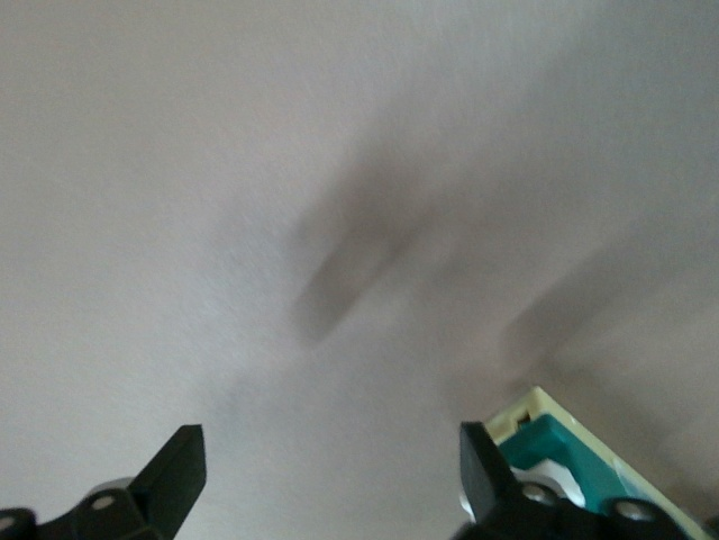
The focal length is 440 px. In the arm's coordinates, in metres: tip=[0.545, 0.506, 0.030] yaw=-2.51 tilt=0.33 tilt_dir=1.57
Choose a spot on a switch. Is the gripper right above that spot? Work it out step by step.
Switch: at (551, 444)
Where the gripper would land: (350, 381)
Gap right in the picture ≈ 0.081 m
Gap up in the picture ≈ -0.002 m
Picture right, in the arm's axes = (cos(yaw), sin(yaw)) = (cos(-2.51), sin(-2.51)) = (-0.807, -0.590)
Picture up, in the arm's axes = (-sin(yaw), cos(yaw)) = (0.590, -0.807)
Move = gap right · picture right + gap up · picture up = 0.081 · (-0.807, -0.590) + (-0.002) · (0.590, -0.807) = (-0.067, -0.046) m
Goal = tip + move = (0.545, 0.506) + (-0.067, -0.046) = (0.478, 0.460) m
Distance to move = √((-0.067)² + (-0.046)²) = 0.081 m
Lined up (within 0.02 m)? 0.081 ≥ 0.02, so no
